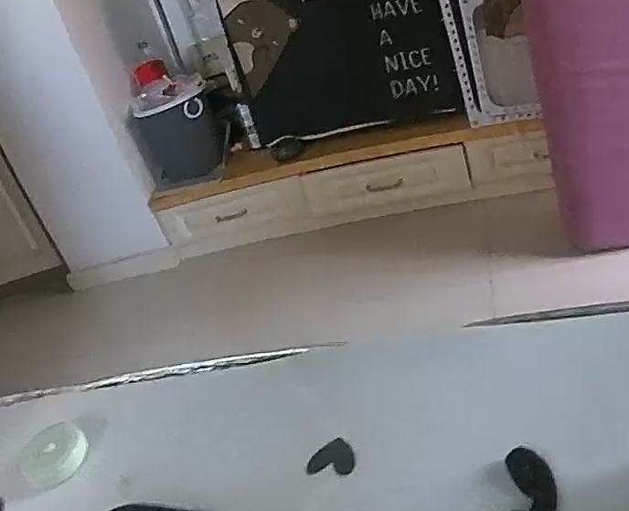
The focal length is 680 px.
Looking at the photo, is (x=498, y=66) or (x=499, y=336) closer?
(x=499, y=336)

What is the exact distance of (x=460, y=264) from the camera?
1.753m

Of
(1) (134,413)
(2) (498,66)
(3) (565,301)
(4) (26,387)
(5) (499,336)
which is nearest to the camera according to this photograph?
(5) (499,336)

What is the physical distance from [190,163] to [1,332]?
0.989 m

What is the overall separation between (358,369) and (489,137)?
156.4 centimetres

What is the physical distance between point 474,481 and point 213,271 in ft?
6.156

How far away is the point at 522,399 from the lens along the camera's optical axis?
0.346 metres

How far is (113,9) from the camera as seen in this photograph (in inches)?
82.89

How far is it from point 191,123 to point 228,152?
0.178 meters

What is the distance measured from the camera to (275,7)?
1853 mm

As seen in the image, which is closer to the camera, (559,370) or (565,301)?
(559,370)

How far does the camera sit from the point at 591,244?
162.8 cm

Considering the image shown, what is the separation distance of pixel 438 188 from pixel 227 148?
0.706m

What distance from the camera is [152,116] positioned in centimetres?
207.0

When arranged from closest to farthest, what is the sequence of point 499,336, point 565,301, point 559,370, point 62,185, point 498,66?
point 559,370
point 499,336
point 565,301
point 498,66
point 62,185

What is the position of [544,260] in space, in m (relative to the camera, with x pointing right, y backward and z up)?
(0.577, -1.662, 0.001)

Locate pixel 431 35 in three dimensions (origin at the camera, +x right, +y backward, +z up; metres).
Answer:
(0.299, -1.785, 0.614)

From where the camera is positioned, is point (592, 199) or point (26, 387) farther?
point (26, 387)

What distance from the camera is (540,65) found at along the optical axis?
1507 millimetres

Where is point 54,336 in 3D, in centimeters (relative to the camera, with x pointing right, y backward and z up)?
(-88.8, -219.3, -23.9)

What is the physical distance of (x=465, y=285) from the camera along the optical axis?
1681mm

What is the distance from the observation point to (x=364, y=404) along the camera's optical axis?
15.07 inches

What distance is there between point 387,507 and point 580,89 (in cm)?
137.4
